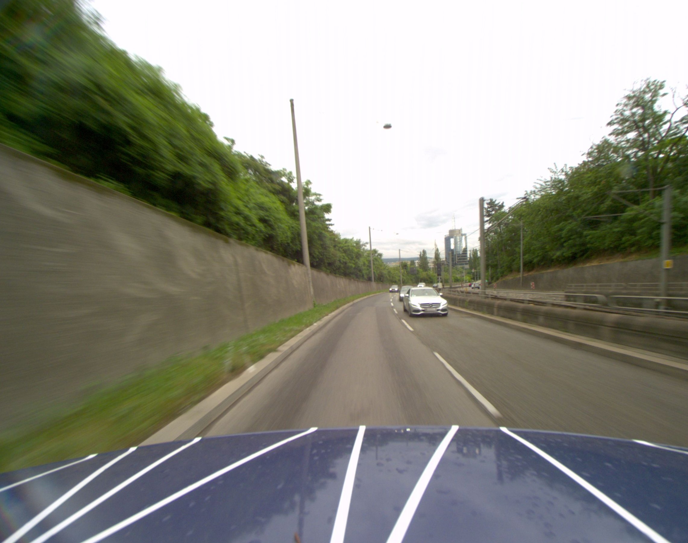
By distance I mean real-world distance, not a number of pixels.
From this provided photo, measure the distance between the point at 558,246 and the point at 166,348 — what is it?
44813 millimetres

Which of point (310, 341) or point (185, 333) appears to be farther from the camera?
point (310, 341)

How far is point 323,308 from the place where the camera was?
16.3 meters

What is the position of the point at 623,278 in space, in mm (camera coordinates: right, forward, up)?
(26020, 23650, -659)

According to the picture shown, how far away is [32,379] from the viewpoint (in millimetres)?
2937

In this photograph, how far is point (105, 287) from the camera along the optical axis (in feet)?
12.9

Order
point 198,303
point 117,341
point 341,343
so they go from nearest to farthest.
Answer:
point 117,341 → point 198,303 → point 341,343

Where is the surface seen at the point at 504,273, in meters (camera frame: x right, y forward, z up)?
(36.58, 59.55, -0.51)

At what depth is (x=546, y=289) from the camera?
119ft

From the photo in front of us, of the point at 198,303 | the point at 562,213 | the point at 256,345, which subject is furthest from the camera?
the point at 562,213

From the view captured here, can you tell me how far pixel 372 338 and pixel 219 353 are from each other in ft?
14.5

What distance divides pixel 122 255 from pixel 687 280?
31.4 m

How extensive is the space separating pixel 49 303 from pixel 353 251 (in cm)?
3274

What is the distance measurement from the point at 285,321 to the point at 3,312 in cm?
780

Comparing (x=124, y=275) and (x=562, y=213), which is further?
(x=562, y=213)

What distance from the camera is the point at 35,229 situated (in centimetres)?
327

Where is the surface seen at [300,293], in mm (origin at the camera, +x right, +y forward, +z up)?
(-2071, 13801, -1151)

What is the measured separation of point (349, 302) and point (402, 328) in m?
12.2

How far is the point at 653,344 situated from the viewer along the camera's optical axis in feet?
14.7

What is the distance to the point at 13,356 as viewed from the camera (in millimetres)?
2849

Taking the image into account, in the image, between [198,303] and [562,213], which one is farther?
[562,213]

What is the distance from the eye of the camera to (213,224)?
31.1ft

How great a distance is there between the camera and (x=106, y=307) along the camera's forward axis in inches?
153
